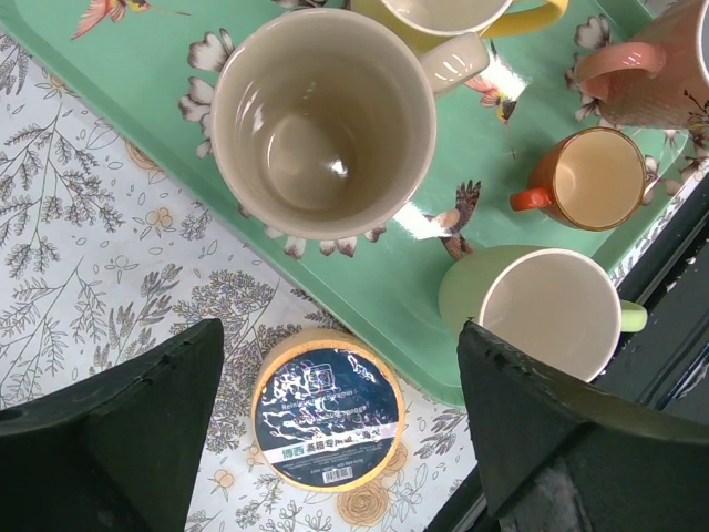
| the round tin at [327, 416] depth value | 12.2 in |
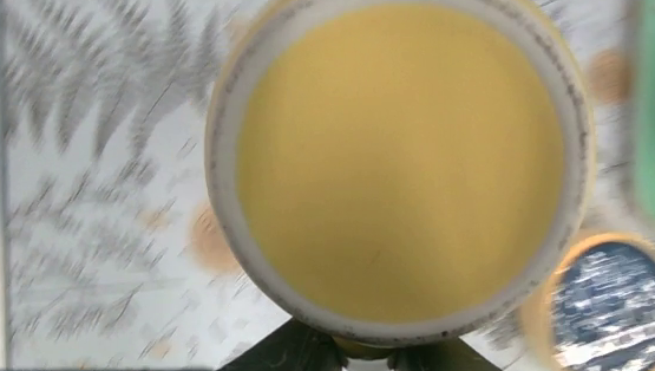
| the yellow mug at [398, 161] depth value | 3.0 in |
